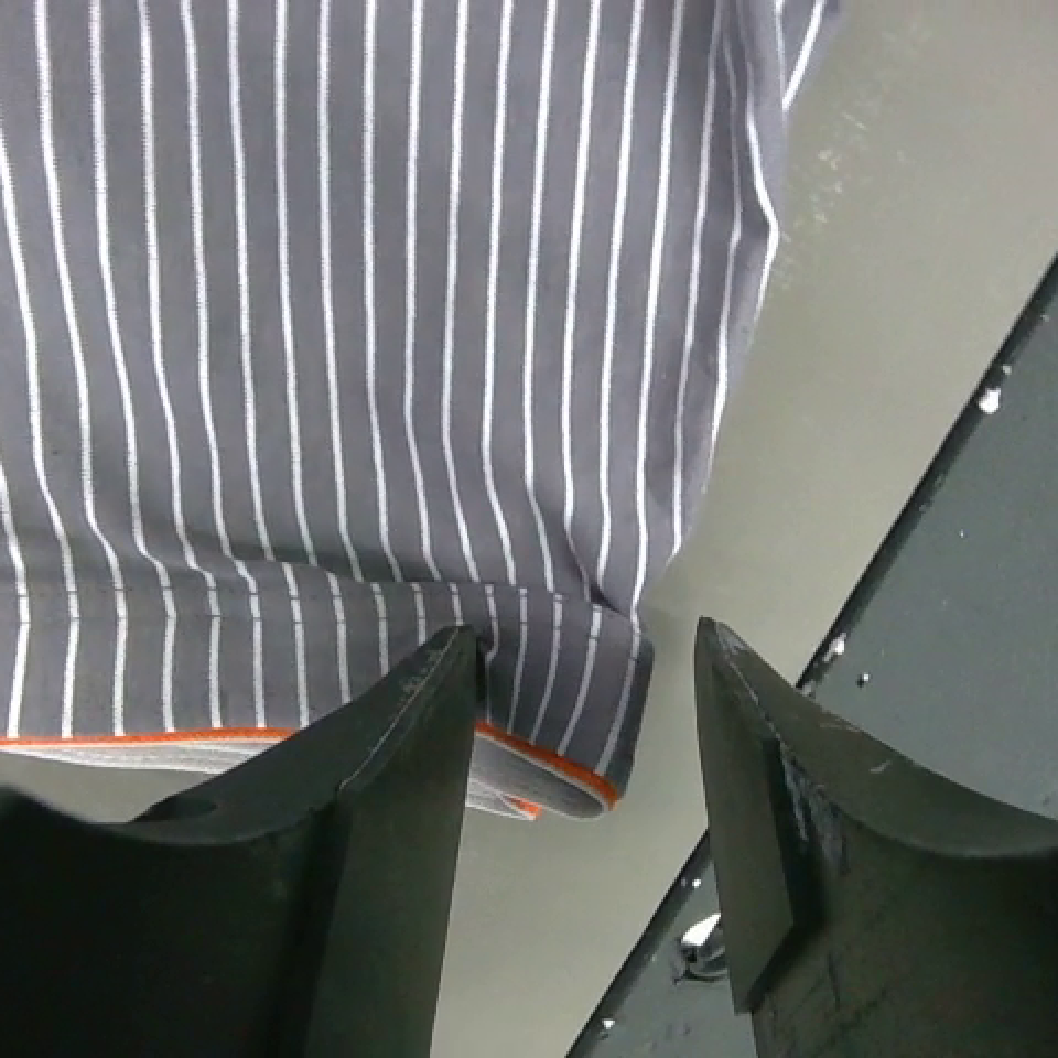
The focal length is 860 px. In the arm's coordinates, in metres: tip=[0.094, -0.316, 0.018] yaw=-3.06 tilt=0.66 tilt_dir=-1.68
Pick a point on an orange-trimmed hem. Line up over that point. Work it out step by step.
Orange-trimmed hem: pixel (523, 748)
Spot straight below the gripper: (580, 638)
Error right in the picture ≈ -0.011 m
Error up in the picture ≈ -0.018 m
Picture right, in the arm's axes = (cos(yaw), sin(yaw)) = (cos(-3.06), sin(-3.06)) = (-0.997, -0.082)
Picture up, in the arm's axes = (-sin(yaw), cos(yaw)) = (0.082, -0.997)
Move = error right × picture right + error up × picture up = -0.011 × (-0.997, -0.082) + (-0.018) × (0.082, -0.997) = (0.009, 0.019) m
New position = tip + move = (0.094, -0.316) + (0.009, 0.019) = (0.103, -0.297) m
Distance to move = √(0.009² + 0.019²) = 0.021 m
Lined up to begin with (within 0.02 m)? 0.021 ≥ 0.02, so no
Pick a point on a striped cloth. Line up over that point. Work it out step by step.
Striped cloth: pixel (307, 331)
Spot straight below the gripper: (580, 638)
Error right in the picture ≈ -0.043 m
Error up in the picture ≈ 0.053 m
Picture right, in the arm's axes = (cos(yaw), sin(yaw)) = (cos(-3.06), sin(-3.06)) = (-0.997, -0.082)
Picture up, in the arm's axes = (-sin(yaw), cos(yaw)) = (0.082, -0.997)
Move = error right × picture right + error up × picture up = -0.043 × (-0.997, -0.082) + 0.053 × (0.082, -0.997) = (0.047, -0.049) m
New position = tip + move = (0.094, -0.316) + (0.047, -0.049) = (0.141, -0.365) m
Distance to move = √(0.047² + (-0.049)²) = 0.068 m
Lined up to begin with (within 0.02 m)? 0.068 ≥ 0.02, so no
